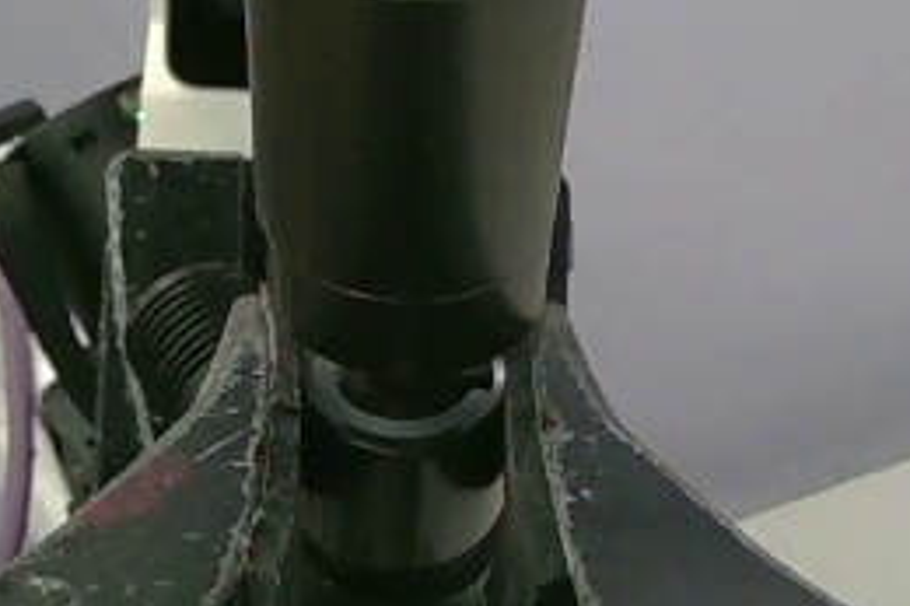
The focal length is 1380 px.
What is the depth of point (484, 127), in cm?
10.9
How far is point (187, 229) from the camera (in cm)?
21.4
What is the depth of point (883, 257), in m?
0.820
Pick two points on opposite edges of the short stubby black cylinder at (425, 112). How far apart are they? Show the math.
Physical span ≈ 2.6 cm
Endpoints: (253, 112), (568, 112)
Span in pixels = 568 - 253 = 315 px
